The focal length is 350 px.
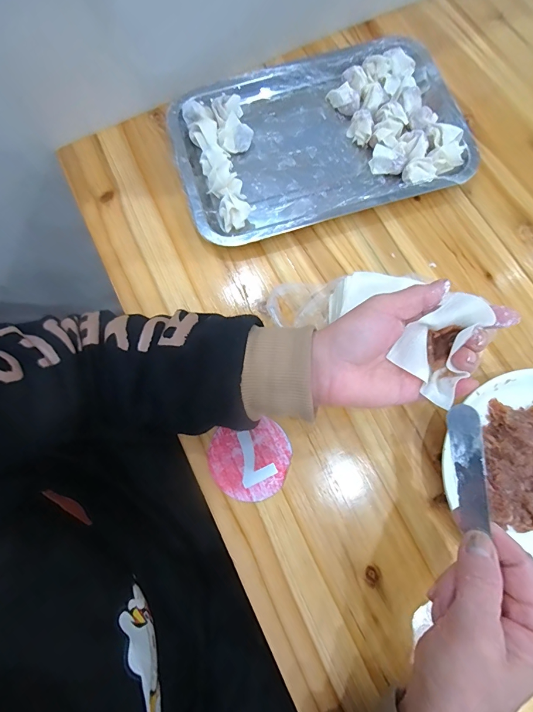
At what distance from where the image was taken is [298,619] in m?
0.286

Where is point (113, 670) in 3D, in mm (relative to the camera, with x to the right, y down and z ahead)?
(-83, 171, 193)

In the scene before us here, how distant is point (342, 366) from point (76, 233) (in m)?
0.465

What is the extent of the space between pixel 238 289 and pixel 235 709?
0.432m

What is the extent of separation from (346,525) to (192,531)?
0.643ft

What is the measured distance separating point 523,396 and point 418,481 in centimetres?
12.1

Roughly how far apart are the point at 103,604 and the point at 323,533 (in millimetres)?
171

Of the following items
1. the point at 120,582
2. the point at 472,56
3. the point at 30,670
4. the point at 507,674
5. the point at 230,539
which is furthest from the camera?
the point at 472,56

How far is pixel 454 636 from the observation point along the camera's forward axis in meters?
0.198

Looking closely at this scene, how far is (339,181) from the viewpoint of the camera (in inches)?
15.18

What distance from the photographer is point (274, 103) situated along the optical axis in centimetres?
40.8

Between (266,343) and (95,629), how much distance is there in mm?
199

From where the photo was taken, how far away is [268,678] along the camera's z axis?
37.6cm

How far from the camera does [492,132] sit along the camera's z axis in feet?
1.315

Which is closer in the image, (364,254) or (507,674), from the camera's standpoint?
(507,674)

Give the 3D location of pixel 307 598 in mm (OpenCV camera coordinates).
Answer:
(33, 198, 289)

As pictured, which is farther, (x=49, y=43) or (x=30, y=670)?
(x=49, y=43)

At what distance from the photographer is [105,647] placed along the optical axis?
198mm

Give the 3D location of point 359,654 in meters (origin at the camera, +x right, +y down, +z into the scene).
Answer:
(0.075, 0.239, 0.283)

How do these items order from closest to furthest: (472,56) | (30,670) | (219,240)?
1. (30,670)
2. (219,240)
3. (472,56)

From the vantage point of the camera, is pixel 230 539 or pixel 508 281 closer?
pixel 230 539

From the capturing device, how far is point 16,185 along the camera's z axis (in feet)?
1.411

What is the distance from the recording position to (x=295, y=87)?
16.20 inches
